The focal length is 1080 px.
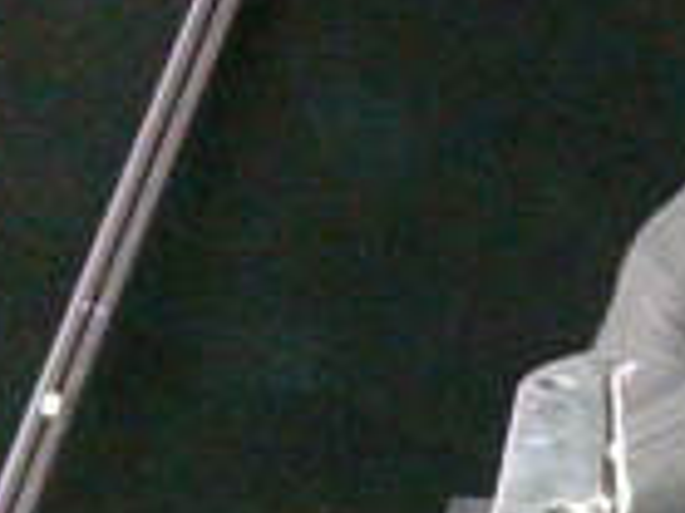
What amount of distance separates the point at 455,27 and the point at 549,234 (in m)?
0.256

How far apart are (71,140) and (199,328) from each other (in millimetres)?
227

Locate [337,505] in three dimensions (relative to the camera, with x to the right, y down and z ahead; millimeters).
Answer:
(-4, 292, 1276)

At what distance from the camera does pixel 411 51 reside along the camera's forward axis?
1.230 m

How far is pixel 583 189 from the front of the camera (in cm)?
126.4

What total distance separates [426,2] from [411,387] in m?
0.433

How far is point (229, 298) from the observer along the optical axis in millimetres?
1238

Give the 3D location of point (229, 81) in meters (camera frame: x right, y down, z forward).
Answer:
(-0.109, -0.181, 1.214)

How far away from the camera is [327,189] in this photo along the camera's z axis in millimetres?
1237

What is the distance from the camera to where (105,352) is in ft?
4.034

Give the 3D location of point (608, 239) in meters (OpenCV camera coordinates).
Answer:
(0.319, -0.024, 1.272)

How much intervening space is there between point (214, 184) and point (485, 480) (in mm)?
461

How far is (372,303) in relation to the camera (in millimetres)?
1255

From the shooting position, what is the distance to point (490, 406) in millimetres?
1281

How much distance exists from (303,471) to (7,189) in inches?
16.61

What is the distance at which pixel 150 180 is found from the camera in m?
1.195

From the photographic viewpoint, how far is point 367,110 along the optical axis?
1233 millimetres

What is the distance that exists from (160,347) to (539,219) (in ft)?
1.462
